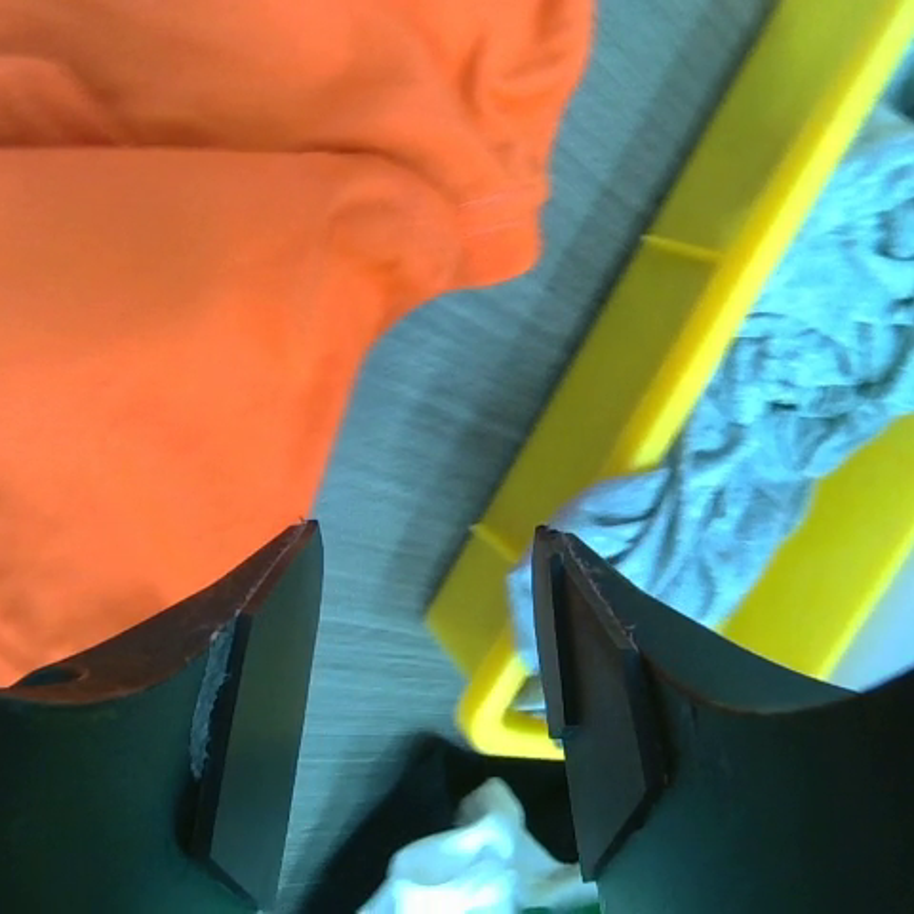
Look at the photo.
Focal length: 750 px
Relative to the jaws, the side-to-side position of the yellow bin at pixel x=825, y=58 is 12.8 centimeters to the right.
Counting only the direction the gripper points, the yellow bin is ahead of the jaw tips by 17.6 centimeters.
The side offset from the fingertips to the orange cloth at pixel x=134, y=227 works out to 6.9 centimeters to the left.
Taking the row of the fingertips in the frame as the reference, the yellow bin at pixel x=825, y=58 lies above it.
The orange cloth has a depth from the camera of 17.1 centimeters.
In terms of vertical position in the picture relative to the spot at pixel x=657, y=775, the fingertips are further up.
